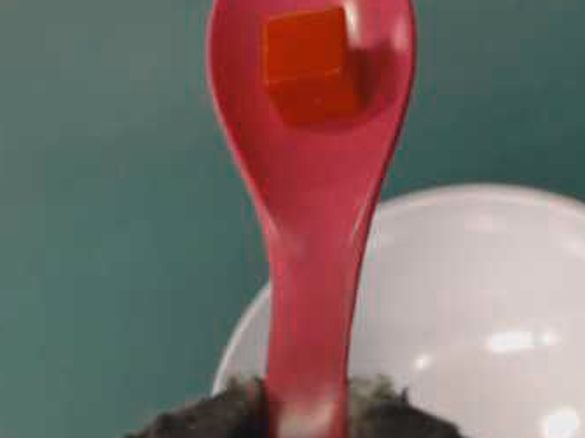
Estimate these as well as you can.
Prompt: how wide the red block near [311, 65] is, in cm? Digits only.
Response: 1.3

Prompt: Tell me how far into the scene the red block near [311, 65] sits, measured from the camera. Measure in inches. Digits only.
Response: 6.4

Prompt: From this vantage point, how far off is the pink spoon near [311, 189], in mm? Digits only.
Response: 166

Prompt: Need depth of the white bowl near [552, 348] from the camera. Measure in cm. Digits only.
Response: 37.8

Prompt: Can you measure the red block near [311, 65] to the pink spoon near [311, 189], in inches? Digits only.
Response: 0.7

